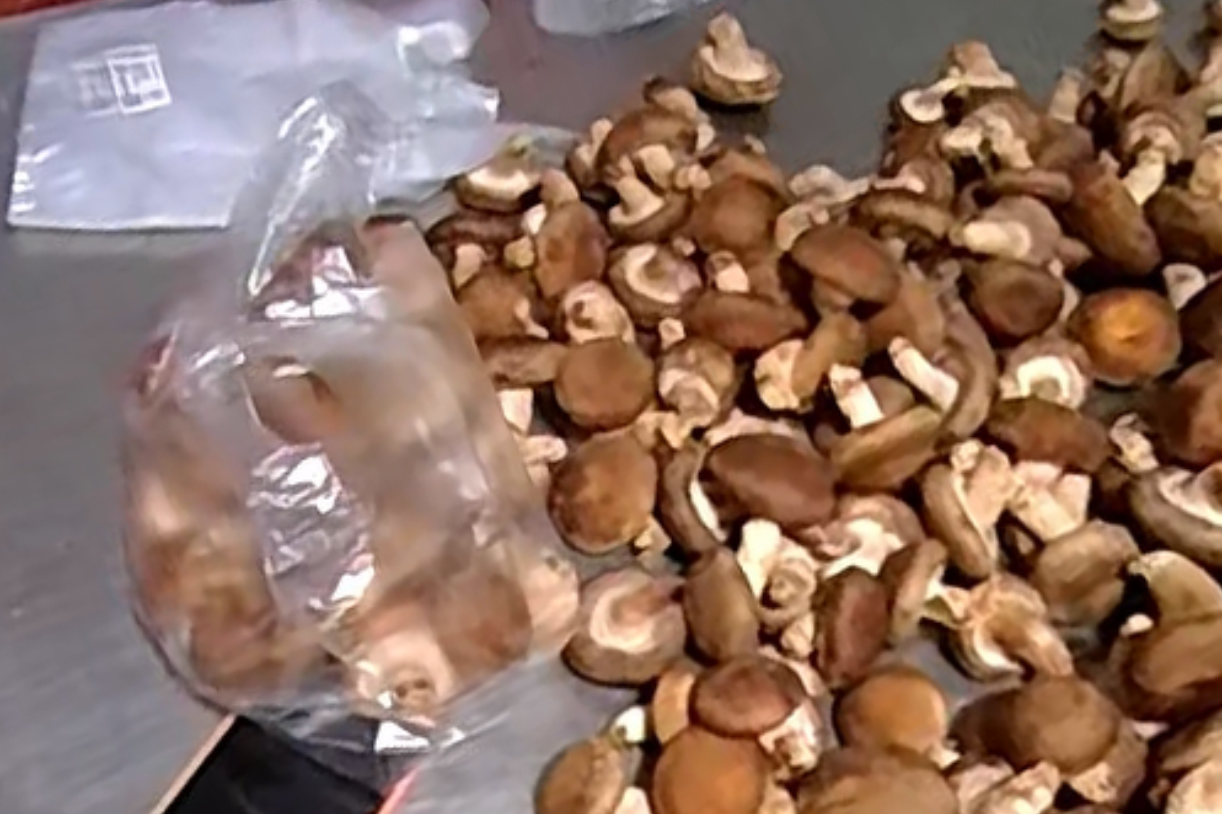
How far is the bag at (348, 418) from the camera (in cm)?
61.1
